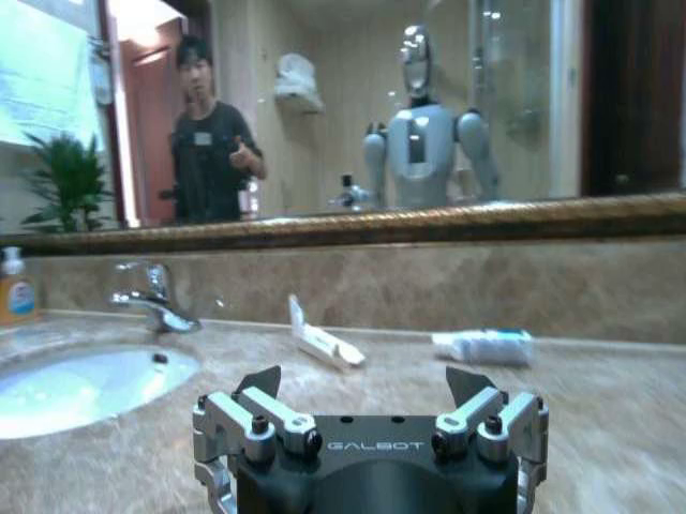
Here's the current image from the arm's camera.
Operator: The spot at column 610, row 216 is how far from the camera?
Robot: 492 mm from the camera.
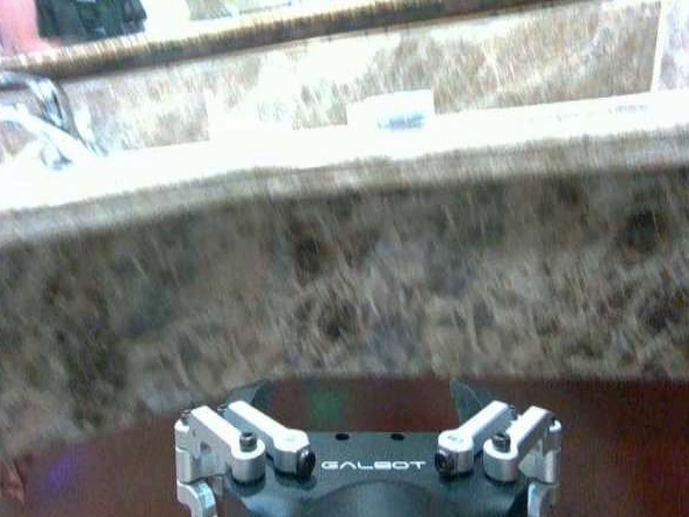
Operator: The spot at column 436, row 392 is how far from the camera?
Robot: 505 mm from the camera.
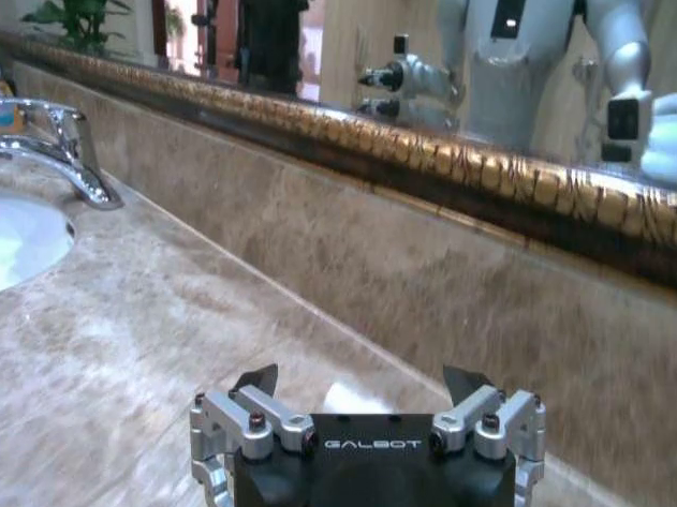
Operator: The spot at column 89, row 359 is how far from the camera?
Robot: 324 mm from the camera.
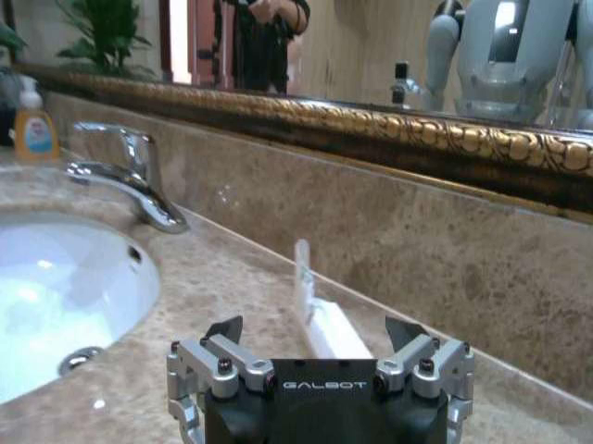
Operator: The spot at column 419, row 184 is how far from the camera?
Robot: 333 mm from the camera.
